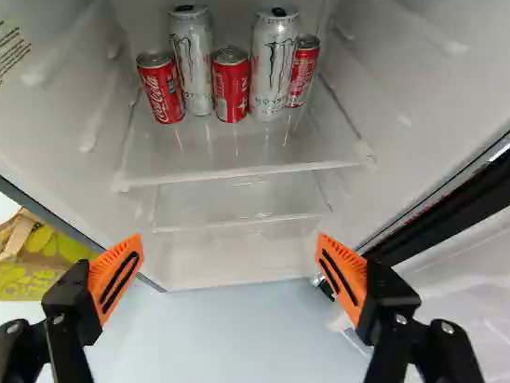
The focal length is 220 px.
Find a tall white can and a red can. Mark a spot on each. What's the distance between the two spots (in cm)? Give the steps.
Tall white can: pixel (192, 60), depth ≈ 32.6 cm
Red can: pixel (160, 88), depth ≈ 34.2 cm
Offset across the image ≈ 6.2 cm
Depth offset = 34.2 - 32.6 = 1.6 cm
Distance = sqrt(offset across the image^2 + depth offset^2) = sqrt(6.2^2 + 1.6^2) = 6.4 cm
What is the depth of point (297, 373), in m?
0.507
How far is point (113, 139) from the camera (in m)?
0.334
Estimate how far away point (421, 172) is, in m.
0.259
